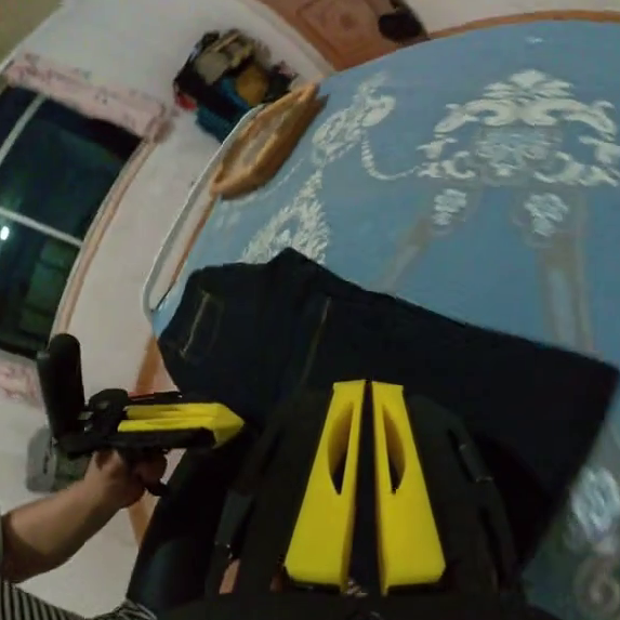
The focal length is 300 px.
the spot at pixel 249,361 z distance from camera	0.423 m
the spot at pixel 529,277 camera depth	0.217 m
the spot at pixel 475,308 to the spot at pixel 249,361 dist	0.300 m
